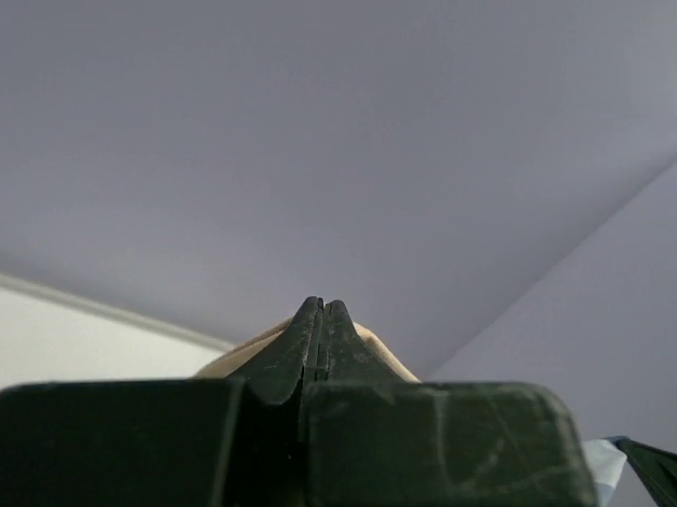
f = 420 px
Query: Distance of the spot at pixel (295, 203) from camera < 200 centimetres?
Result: Yes.
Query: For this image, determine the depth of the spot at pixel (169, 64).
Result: Roughly 52.5 centimetres.
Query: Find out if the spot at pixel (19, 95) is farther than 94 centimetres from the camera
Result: No.
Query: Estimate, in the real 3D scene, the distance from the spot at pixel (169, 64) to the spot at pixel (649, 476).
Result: Roughly 71.8 centimetres.
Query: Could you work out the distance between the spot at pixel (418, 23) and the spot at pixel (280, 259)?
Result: Roughly 42.9 centimetres.
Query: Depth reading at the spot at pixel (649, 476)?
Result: Roughly 43.1 centimetres.
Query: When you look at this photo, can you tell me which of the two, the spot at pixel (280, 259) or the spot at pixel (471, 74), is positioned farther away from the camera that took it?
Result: The spot at pixel (280, 259).
